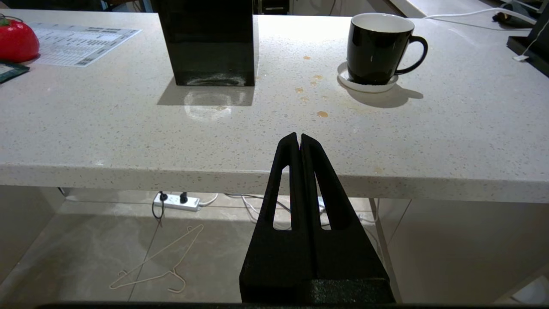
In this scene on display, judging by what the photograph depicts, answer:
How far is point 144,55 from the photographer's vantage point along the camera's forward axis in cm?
56.8

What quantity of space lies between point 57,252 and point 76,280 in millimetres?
186

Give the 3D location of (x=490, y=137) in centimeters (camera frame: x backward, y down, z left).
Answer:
(-37.2, -3.1, -29.1)

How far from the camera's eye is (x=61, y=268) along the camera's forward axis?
1.122 m

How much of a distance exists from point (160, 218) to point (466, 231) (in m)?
1.179

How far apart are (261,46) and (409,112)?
1.138ft

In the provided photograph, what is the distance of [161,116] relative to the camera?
40.4 cm

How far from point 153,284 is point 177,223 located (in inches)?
10.72

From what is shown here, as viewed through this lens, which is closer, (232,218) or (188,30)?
(188,30)

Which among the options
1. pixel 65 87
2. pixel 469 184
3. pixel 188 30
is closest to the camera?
pixel 469 184

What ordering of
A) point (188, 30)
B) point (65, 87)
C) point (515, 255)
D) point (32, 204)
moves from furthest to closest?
point (32, 204), point (515, 255), point (65, 87), point (188, 30)

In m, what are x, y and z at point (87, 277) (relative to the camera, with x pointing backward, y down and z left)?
(-1.099, 0.464, 0.743)

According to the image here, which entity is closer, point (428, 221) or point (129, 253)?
point (428, 221)

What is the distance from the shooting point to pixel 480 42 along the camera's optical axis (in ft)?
2.074

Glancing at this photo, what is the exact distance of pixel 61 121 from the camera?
1.284 feet

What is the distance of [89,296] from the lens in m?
1.039

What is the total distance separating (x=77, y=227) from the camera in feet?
4.120

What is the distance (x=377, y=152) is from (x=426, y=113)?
0.437 feet

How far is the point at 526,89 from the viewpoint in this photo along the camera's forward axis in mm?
473

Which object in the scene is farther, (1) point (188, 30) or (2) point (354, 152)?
(1) point (188, 30)

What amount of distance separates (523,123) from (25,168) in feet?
2.168

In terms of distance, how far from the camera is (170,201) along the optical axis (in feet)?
4.374

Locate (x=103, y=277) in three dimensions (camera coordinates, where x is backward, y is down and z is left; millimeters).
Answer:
(-1099, 462, 681)
